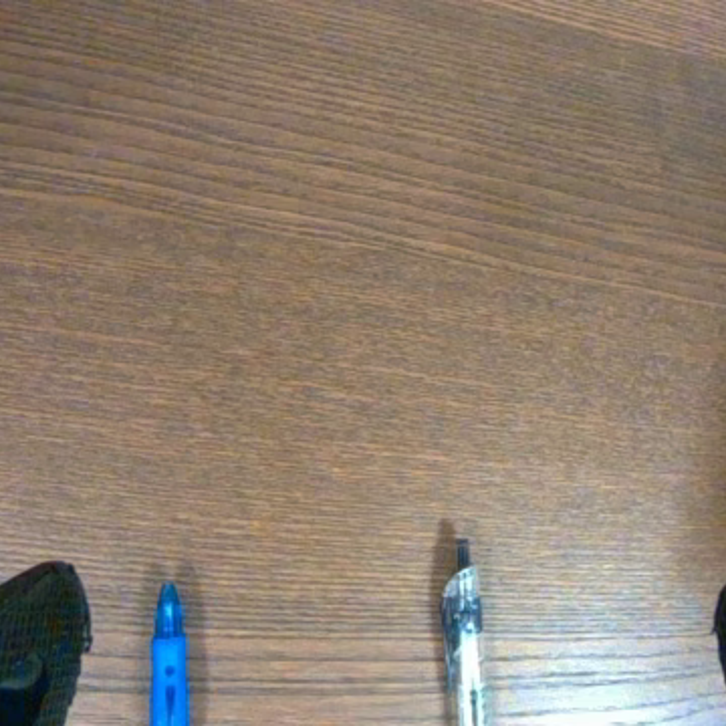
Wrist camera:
I need to move sideways to line up with the blue pen at x=166, y=642, and the move is 80 mm to the left.
The gripper's vertical error to the blue pen at x=166, y=642, expressed in its own frame, is 103 mm down.
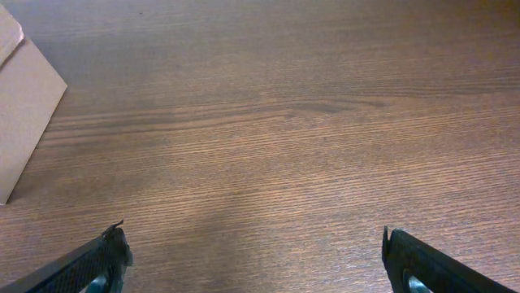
I need to move sideways to line up with the box at x=33, y=86, and the move is 201 mm to the left.
The gripper's vertical error to the box at x=33, y=86, expressed in its own frame, is 22 mm up.
